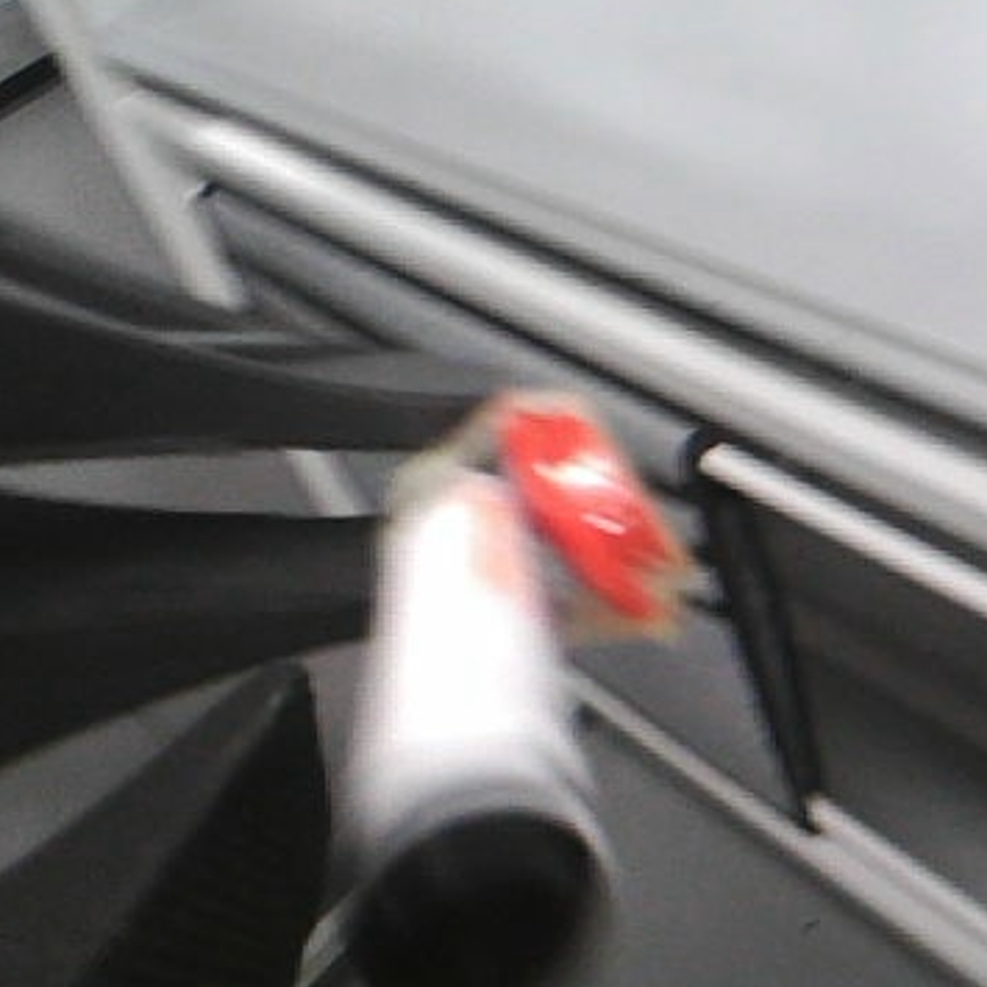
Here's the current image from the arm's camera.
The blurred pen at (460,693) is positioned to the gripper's left.
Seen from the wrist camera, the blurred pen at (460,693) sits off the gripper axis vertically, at 0.7 in up.
